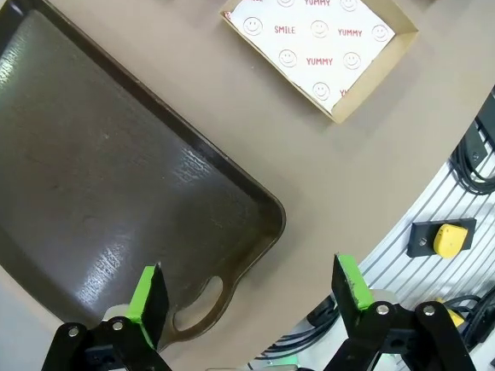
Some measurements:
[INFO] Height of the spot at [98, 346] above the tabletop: 21.7 centimeters
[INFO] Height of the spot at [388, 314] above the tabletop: 21.5 centimeters
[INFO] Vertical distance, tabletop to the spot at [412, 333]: 22.2 centimeters
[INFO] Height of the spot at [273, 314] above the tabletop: 0.0 centimeters
